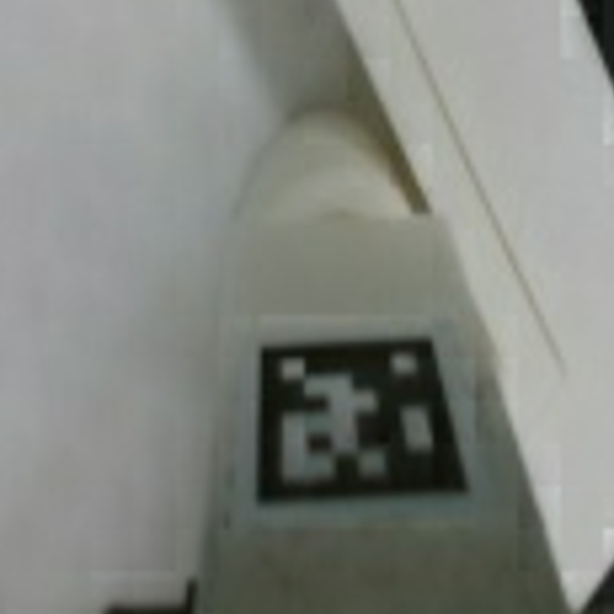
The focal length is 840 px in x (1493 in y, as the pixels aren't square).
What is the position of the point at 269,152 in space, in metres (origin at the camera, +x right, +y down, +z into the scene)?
(-0.007, -0.015, 0.146)

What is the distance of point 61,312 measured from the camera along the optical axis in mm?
151

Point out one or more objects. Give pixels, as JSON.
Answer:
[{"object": "leg", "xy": [360, 435]}]

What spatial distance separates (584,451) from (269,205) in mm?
55

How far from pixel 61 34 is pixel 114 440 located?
0.042 m

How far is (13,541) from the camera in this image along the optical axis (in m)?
0.158

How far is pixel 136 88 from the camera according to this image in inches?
5.71

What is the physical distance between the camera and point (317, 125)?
142 millimetres

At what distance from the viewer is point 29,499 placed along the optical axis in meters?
0.157

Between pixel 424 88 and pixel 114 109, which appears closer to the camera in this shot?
pixel 424 88

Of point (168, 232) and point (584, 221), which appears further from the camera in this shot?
point (168, 232)

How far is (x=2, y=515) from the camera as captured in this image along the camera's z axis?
0.157 meters

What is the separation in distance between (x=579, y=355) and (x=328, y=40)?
0.169ft

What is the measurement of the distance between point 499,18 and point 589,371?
1.39 inches

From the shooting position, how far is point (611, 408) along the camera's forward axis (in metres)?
0.134

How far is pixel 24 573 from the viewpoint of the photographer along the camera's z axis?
0.159 meters

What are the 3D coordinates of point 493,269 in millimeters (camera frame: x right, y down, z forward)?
(29, -3, 129)
